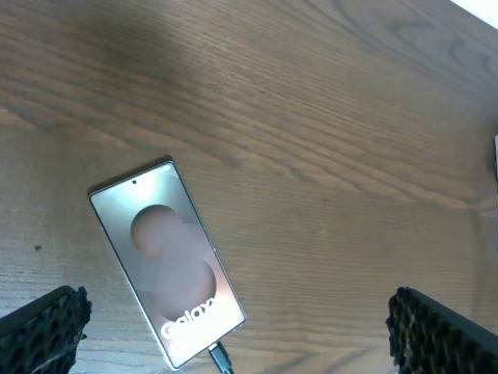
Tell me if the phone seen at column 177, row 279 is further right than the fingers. no
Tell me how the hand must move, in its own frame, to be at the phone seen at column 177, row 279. 5.4 centimeters to the left, 13.3 centimeters down, 16.1 centimeters forward
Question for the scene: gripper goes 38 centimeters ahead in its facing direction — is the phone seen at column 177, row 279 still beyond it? no
